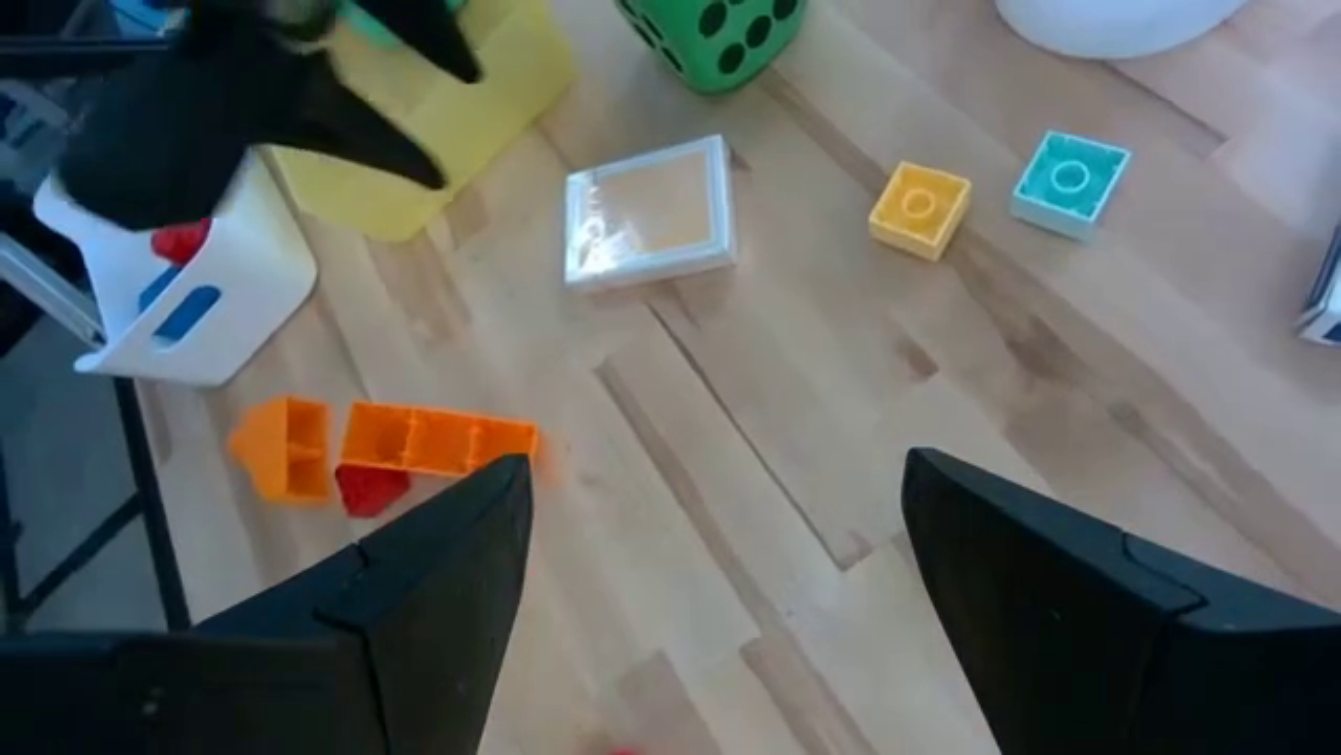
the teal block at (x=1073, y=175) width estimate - 1.3 inches
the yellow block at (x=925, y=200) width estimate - 1.4 inches
